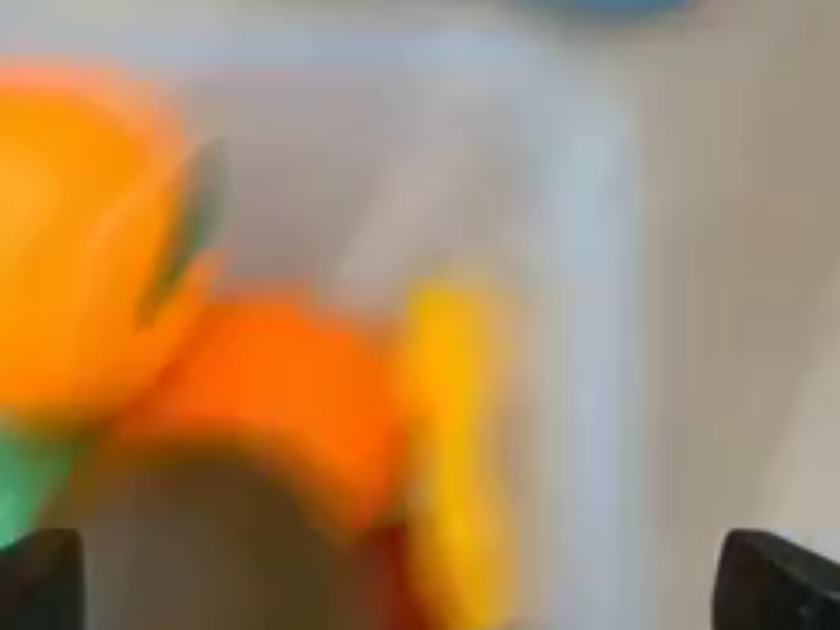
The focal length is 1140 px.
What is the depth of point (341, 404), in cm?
18.1
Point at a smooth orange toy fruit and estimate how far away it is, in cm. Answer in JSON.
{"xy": [8, 264], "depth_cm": 15.1}
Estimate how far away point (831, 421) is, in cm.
21.4
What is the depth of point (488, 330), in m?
0.197
